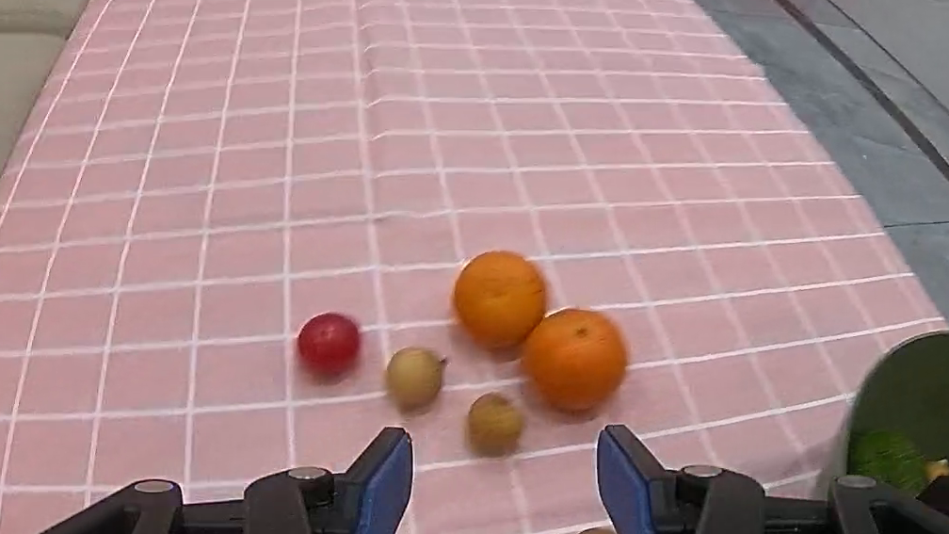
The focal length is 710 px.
Prompt: Image-space vertical direction needed to move the pink cloth @ (324,90) onto the green bowl @ (941,388): up or down?
Response: Down.

Prompt: If the pink cloth @ (324,90) is the reference, is the red cherry tomato @ (329,337) farther from the camera or closer?
Response: Closer.

Prompt: With respect to the picture, does the red cherry tomato @ (329,337) head down or up to reach the pink cloth @ (324,90)?
Response: Up.

Prompt: Seen from the camera, does the green bowl @ (941,388) have to move closer or farther to get over to the pink cloth @ (324,90)?
Response: Farther.

